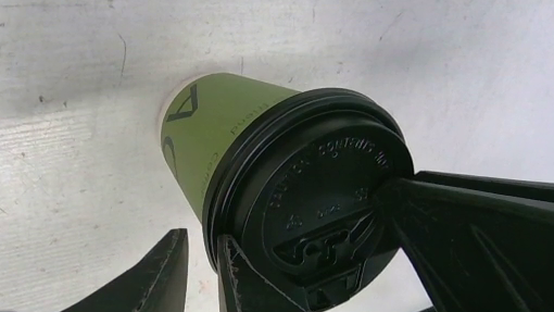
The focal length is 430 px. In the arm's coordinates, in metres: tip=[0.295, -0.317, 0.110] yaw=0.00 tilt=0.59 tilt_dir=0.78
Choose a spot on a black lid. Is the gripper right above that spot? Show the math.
Black lid: pixel (293, 184)
Where the gripper would land: (126, 142)
Offset right in the picture ~ 0.030 m
Offset up in the picture ~ 0.020 m (as if seen from straight overhead; perspective puts the point's pixel below the landing spot)
Picture right, in the arm's axes = (cos(yaw), sin(yaw)) = (cos(0.00), sin(0.00)) = (1.000, 0.000)
Picture up, in the arm's axes = (-sin(yaw), cos(yaw)) = (0.000, 1.000)
Move = offset right * picture right + offset up * picture up = 0.030 * (1.000, 0.000) + 0.020 * (0.000, 1.000) = (0.030, 0.020) m
Goal = tip + move = (0.295, -0.317) + (0.030, 0.020) = (0.325, -0.297) m
Distance to move = sqrt(0.030**2 + 0.020**2) = 0.036 m
Lined up (within 0.02 m)? 0.036 >= 0.02, so no
